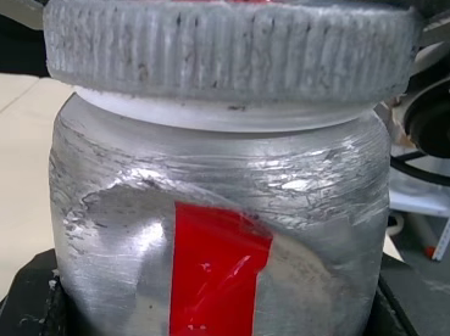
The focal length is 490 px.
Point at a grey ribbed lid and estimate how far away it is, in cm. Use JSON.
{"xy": [225, 45], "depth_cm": 5.2}
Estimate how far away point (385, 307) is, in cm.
6.8
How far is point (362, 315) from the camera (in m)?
0.069
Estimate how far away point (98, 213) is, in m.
0.063
